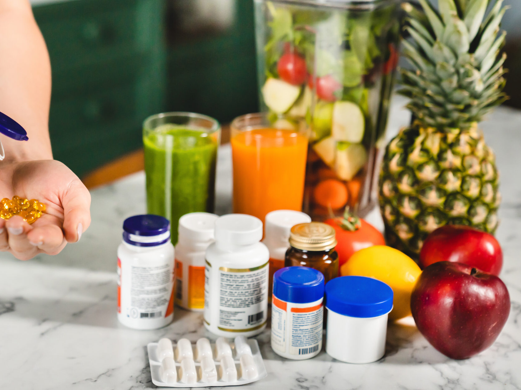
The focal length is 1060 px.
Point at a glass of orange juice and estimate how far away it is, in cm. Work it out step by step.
Position in the image: (266, 165)
Edge pixels: (263, 220), (264, 112)
Apparent size = √((264 − 263)² + (220 − 112)²) = 108 px
True size ≈ 10.2 cm
Depth = focal length × true size ÷ apparent size = 1060 × 10.2 ÷ 108 = 100.1 cm
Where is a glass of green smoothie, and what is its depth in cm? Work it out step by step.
Position in the image: (180, 164)
Edge pixels: (177, 242), (183, 112)
Apparent size = √((183 − 177)² + (242 − 112)²) = 130 px
True size ≈ 12.2 cm
Depth = focal length × true size ÷ apparent size = 1060 × 12.2 ÷ 130 = 99.5 cm
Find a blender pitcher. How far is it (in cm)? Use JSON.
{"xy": [330, 52], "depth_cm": 102.8}
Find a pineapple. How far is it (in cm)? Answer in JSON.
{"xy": [447, 112], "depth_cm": 97.3}
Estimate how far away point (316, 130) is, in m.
1.045
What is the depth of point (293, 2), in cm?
103.6
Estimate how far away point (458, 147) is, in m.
0.968
